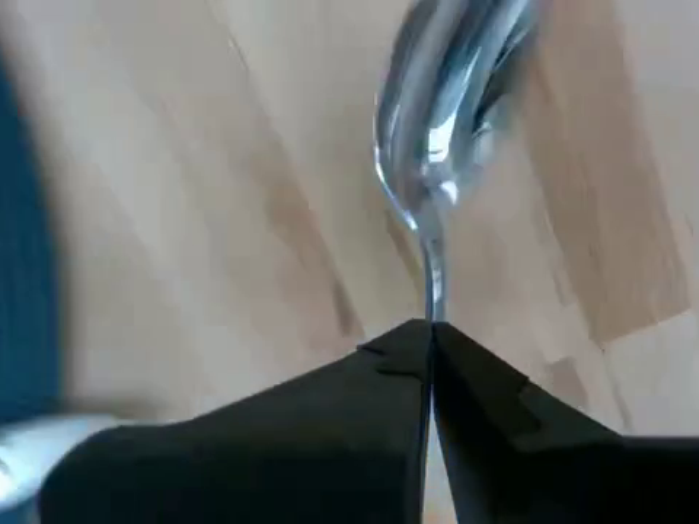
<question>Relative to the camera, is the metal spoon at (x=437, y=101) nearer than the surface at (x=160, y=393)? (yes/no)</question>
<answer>Yes.</answer>
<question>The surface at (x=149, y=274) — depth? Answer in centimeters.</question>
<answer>Approximately 13.3 cm.</answer>
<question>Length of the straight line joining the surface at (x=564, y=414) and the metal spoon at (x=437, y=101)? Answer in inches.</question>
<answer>Just about 3.2 in.</answer>
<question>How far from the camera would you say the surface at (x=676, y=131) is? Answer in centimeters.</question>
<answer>Around 11.7 cm.</answer>
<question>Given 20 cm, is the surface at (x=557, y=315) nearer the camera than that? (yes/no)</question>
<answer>Yes.</answer>
